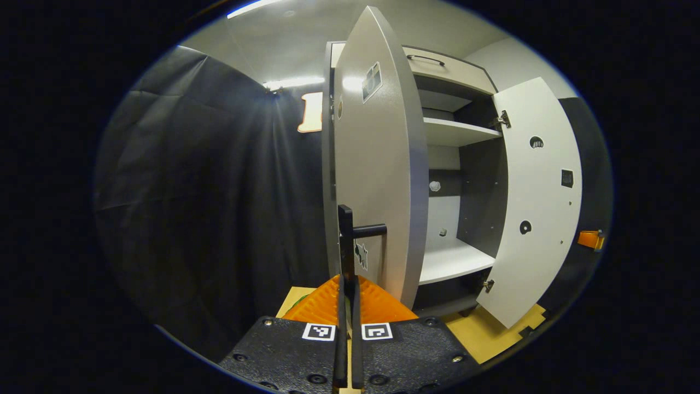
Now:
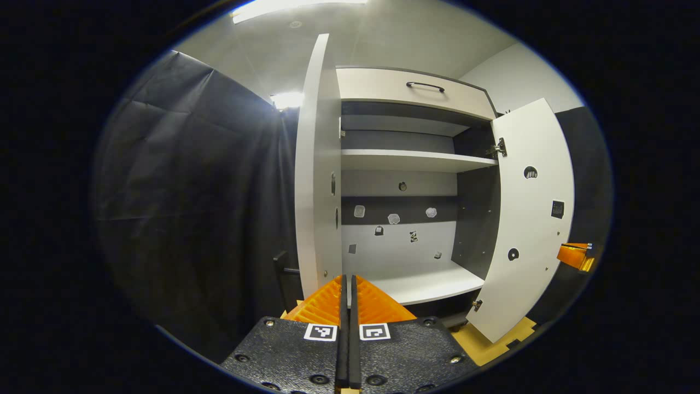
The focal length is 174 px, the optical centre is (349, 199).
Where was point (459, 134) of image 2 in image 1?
[460, 109]
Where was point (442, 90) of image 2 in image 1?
[442, 63]
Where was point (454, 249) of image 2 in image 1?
[459, 226]
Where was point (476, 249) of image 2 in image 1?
[483, 225]
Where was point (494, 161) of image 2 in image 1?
[498, 132]
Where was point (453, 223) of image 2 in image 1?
[457, 198]
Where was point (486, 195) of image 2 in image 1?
[491, 167]
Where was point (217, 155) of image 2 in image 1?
[209, 135]
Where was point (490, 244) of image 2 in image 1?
[499, 218]
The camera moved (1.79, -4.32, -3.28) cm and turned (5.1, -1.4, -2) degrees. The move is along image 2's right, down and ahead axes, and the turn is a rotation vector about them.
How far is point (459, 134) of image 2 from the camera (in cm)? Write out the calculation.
Same point in image 1: (460, 109)
Lens distortion: too large to triangulate
Depth by eye ≈ 54.2 cm
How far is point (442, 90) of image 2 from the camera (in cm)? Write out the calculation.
Same point in image 1: (442, 63)
Lens distortion: too large to triangulate
Depth by eye ≈ 32.5 cm
